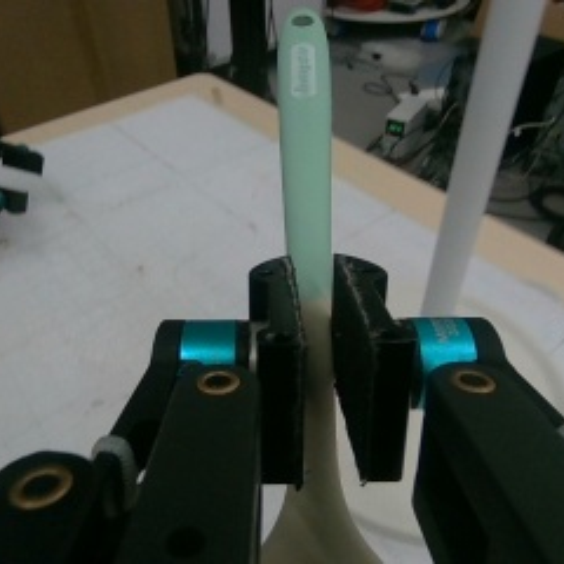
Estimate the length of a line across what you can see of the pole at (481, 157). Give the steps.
Real size ≈ 2.0 cm
Edge pixels: (457, 150), (499, 163)
Size in pixels = √((499 − 457)² + (163 − 150)²) = 44 px
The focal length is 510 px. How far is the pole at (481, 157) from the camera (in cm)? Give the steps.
Depth = focal length × real size ÷ size in pixels = 510 × 2.0 ÷ 44 = 23.2 cm
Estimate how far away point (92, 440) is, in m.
0.346
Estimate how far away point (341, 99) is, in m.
2.278
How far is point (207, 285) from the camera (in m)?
0.453
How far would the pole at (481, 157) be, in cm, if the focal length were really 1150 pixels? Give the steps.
Depth = focal length × real size ÷ size in pixels = 1150 × 2.0 ÷ 44 = 52.3 cm
